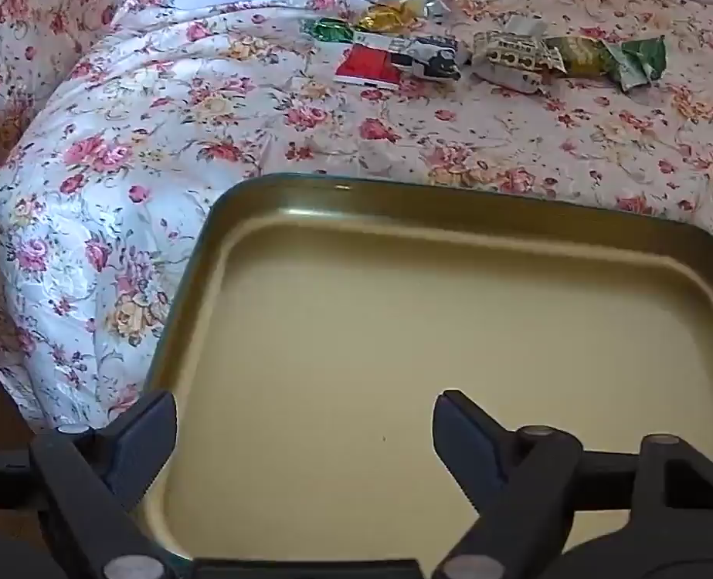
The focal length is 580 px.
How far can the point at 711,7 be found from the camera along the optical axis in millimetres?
524

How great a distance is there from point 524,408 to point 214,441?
0.471 ft

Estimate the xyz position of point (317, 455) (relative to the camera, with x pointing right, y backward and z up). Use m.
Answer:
(-0.016, -0.241, -0.072)

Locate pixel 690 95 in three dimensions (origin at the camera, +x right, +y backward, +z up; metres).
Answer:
(0.286, -0.408, 0.159)

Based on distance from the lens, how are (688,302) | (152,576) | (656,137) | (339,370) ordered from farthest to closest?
1. (656,137)
2. (688,302)
3. (339,370)
4. (152,576)

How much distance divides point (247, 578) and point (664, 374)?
27.9 centimetres

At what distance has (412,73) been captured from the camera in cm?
41.8

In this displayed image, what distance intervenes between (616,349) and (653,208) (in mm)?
100

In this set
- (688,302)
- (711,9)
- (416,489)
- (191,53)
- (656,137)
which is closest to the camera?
(416,489)

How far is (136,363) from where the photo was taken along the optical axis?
0.318 metres

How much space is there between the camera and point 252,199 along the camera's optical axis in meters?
0.308

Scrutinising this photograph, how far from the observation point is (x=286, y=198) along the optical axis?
0.315m

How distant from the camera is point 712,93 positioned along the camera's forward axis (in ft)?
1.364

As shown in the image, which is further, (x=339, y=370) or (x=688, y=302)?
(x=688, y=302)

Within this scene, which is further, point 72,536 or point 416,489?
point 416,489

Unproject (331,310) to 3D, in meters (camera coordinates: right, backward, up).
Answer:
(-0.012, -0.290, -0.011)

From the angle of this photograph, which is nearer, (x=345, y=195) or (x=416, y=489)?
(x=416, y=489)

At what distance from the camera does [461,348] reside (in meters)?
0.282

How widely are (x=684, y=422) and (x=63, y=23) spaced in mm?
609

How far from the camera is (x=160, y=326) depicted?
0.320 meters

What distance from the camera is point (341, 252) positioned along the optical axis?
31.3 cm

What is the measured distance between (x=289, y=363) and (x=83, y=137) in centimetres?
23.9

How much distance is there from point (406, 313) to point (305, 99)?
0.190 m
